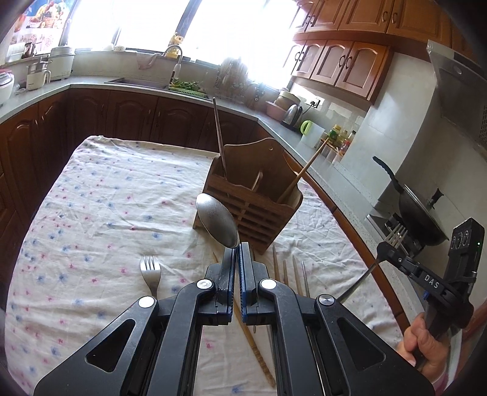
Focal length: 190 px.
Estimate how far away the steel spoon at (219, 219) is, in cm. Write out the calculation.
Physical size ≈ 1.8 cm
Opposite edges: (205, 229), (230, 213)
Size in the image = √((230 − 205)² + (229 − 213)²) = 30 px
Distance from the camera = focal length × physical size ÷ size in the image = 190 × 1.8 ÷ 30 = 11.4 cm
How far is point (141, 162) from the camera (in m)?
0.42
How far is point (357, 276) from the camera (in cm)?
37.9
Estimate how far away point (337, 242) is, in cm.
46.8
